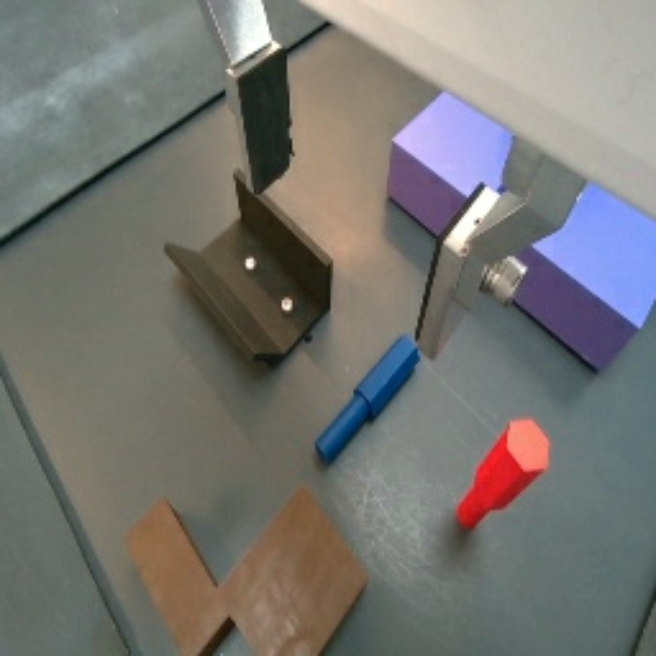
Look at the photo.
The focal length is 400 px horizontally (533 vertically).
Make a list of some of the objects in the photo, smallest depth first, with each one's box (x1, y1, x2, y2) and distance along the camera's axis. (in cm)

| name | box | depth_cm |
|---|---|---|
| red hexagonal peg | [456, 418, 548, 528] | 19.8 |
| brown block | [128, 489, 366, 656] | 23.8 |
| purple block | [390, 95, 656, 369] | 30.3 |
| black metal bracket | [164, 172, 333, 364] | 36.5 |

